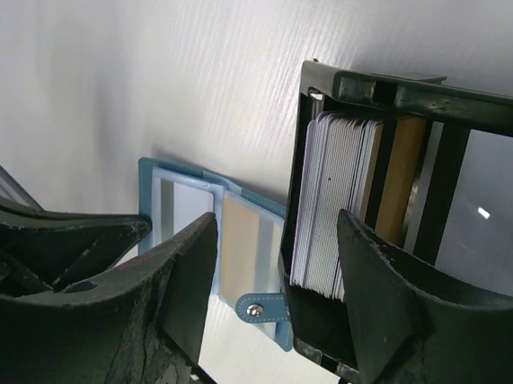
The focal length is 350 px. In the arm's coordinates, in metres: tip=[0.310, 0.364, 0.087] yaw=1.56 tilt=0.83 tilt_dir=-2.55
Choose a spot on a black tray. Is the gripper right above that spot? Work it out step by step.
Black tray: at (431, 98)
Spot straight below the gripper: (295, 209)
Gap right in the picture ≈ 0.057 m
Gap up in the picture ≈ 0.052 m
Picture right, in the arm's axes = (cos(yaw), sin(yaw)) = (cos(1.56), sin(1.56)) = (0.011, 1.000)
Picture up, in the arm's axes = (-sin(yaw), cos(yaw)) = (-1.000, 0.011)
Move = gap right × picture right + gap up × picture up = 0.057 × (0.011, 1.000) + 0.052 × (-1.000, 0.011) = (-0.051, 0.058) m
New position = tip + move = (0.310, 0.364) + (-0.051, 0.058) = (0.259, 0.422) m
Length of the move = √((-0.051)² + 0.058²) = 0.077 m
Lined up (within 0.02 m)? 0.077 ≥ 0.02, so no
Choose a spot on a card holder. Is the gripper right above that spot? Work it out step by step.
Card holder: at (252, 232)
Spot straight below the gripper: (295, 209)
Gap right in the picture ≈ -0.057 m
Gap up in the picture ≈ -0.039 m
Picture right, in the arm's axes = (cos(yaw), sin(yaw)) = (cos(1.56), sin(1.56)) = (0.011, 1.000)
Picture up, in the arm's axes = (-sin(yaw), cos(yaw)) = (-1.000, 0.011)
Move = gap right × picture right + gap up × picture up = -0.057 × (0.011, 1.000) + (-0.039) × (-1.000, 0.011) = (0.038, -0.057) m
New position = tip + move = (0.310, 0.364) + (0.038, -0.057) = (0.348, 0.307) m
Length of the move = √(0.038² + (-0.057)²) = 0.069 m
Lined up (within 0.02 m)? 0.069 ≥ 0.02, so no
